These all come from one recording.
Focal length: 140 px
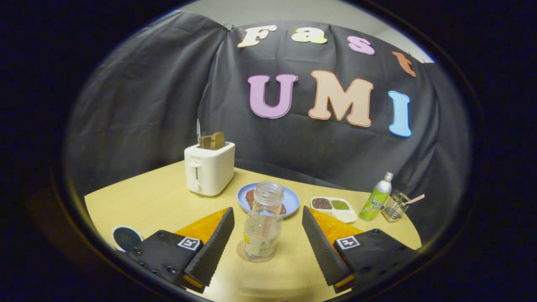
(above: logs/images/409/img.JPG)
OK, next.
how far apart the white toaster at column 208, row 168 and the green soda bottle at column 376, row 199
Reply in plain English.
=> The distance separating the white toaster at column 208, row 168 and the green soda bottle at column 376, row 199 is roughly 19.9 inches.
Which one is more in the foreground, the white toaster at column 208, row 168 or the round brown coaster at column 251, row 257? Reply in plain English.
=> Between the round brown coaster at column 251, row 257 and the white toaster at column 208, row 168, the nearer to the camera turns out to be the round brown coaster.
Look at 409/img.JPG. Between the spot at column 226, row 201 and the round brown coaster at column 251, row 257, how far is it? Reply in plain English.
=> The segment joining the round brown coaster at column 251, row 257 and the spot at column 226, row 201 has a length of 9.1 inches.
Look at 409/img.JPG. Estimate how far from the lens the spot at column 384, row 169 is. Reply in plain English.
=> From where the picture was taken, the spot at column 384, row 169 is about 21.7 inches away.
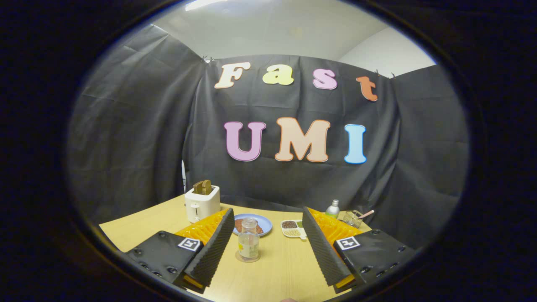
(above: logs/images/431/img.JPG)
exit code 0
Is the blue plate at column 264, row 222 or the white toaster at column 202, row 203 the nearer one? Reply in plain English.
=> Measured from the camera, the closer of the blue plate at column 264, row 222 and the white toaster at column 202, row 203 is the white toaster.
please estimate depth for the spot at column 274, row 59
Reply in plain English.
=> Measured from the camera, the spot at column 274, row 59 is 33.3 inches away.
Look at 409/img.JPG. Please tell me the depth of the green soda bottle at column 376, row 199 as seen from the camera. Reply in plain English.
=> The green soda bottle at column 376, row 199 sits 11.6 inches from the camera.
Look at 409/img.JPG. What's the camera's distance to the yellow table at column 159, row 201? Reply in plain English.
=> The z-distance from the camera to the yellow table at column 159, row 201 is 11.8 inches.
